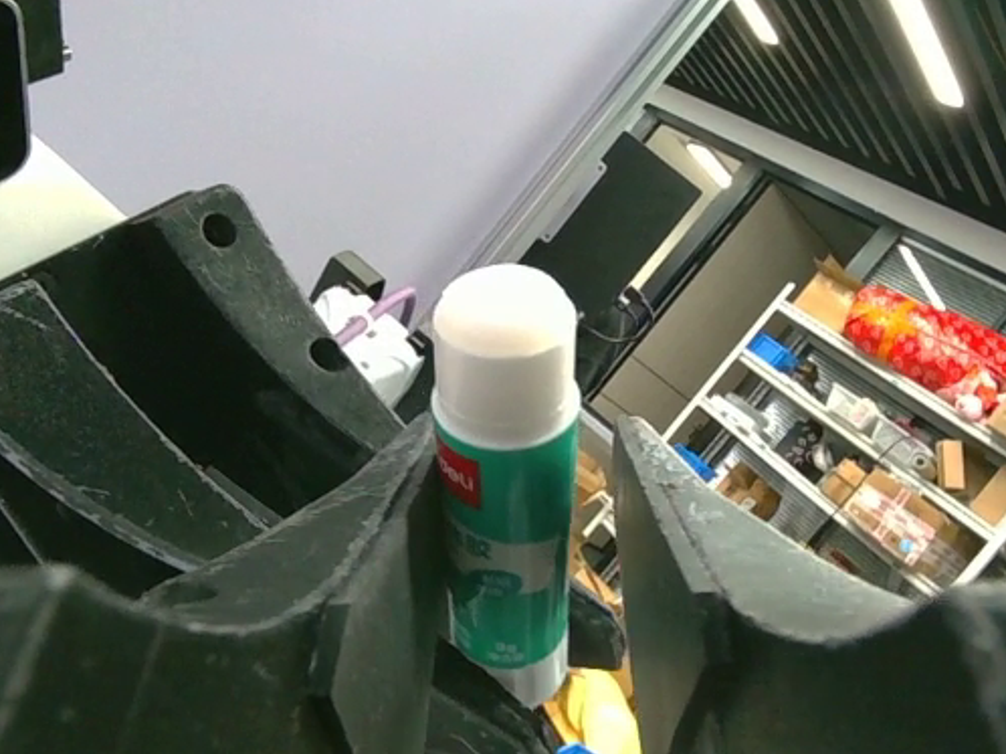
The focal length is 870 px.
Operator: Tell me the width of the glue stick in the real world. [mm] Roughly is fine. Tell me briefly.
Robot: About 17 mm.
